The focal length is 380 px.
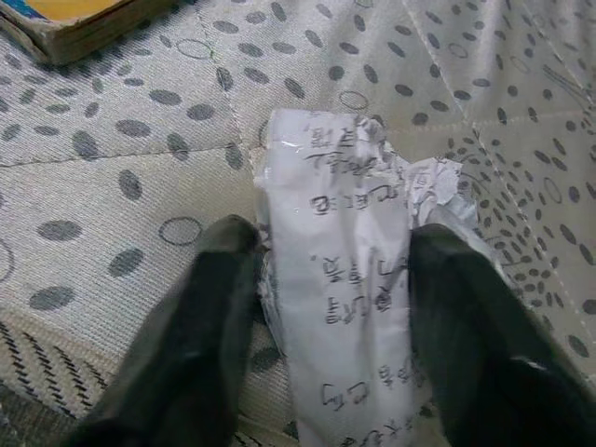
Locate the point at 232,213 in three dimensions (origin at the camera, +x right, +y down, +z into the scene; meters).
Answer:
(-0.017, -0.002, 0.097)

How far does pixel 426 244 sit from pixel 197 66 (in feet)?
0.281

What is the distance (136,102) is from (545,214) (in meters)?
0.147

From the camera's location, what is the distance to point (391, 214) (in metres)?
0.098

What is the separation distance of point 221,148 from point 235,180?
11 mm

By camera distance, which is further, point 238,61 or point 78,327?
point 238,61

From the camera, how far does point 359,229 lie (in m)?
0.091

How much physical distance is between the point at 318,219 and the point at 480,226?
6.8 cm

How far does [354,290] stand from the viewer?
0.084m

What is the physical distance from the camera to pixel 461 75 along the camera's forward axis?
158 millimetres

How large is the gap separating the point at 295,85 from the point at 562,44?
170mm

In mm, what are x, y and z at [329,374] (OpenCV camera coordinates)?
(6, 33, 81)

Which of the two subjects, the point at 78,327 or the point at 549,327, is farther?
the point at 549,327

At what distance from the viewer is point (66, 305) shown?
0.260ft

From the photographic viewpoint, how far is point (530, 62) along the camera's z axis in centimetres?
18.2

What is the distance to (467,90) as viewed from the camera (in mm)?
156

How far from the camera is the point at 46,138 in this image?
9.3cm

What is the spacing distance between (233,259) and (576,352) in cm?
11.6

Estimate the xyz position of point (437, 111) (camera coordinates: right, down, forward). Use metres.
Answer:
(0.053, -0.042, 0.145)

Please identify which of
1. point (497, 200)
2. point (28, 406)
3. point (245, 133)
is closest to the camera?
point (28, 406)

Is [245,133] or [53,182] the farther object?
[245,133]

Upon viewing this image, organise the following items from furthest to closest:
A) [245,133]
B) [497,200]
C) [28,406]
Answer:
[497,200], [245,133], [28,406]

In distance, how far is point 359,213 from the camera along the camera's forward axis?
0.094m
